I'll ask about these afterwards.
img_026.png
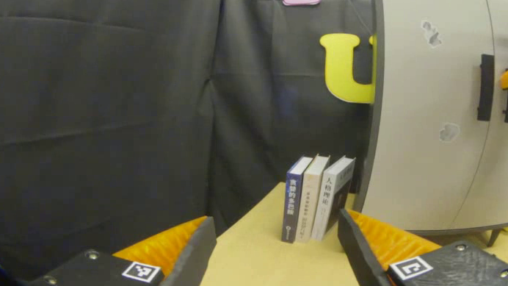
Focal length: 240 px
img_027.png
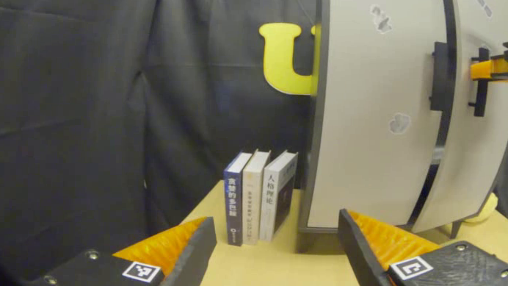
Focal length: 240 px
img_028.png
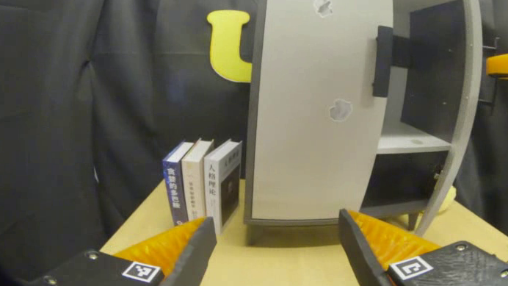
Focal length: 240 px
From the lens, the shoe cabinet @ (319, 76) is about 412 mm away.
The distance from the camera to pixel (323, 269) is 504 mm.
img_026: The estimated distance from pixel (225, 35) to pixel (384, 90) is 836 mm.
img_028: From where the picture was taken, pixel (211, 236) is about 159 mm away.
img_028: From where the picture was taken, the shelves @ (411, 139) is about 540 mm away.
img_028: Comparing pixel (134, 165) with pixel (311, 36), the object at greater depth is pixel (134, 165).
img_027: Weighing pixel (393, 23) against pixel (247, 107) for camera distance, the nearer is pixel (393, 23).
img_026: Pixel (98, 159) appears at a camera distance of 657 mm.
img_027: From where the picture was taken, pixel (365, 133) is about 434 mm away.
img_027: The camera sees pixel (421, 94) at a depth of 378 mm.
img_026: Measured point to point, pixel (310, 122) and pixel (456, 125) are 667 mm apart.
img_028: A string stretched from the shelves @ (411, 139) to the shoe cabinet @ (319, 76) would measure 361 mm.
